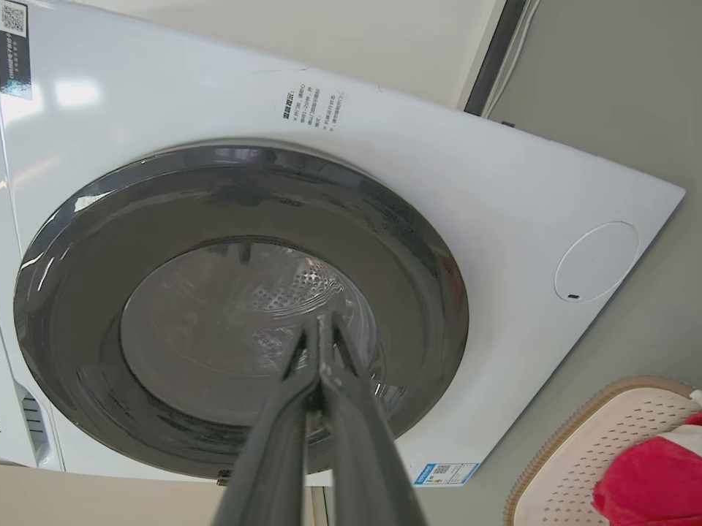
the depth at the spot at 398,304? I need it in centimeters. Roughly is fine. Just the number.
40

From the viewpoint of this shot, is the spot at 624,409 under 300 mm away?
No.

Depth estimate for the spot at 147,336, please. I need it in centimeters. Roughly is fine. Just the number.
40

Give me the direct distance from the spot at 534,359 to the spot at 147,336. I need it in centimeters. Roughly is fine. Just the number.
52

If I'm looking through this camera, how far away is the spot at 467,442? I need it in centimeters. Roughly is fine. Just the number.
59

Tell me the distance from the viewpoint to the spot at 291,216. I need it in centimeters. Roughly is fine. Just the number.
32

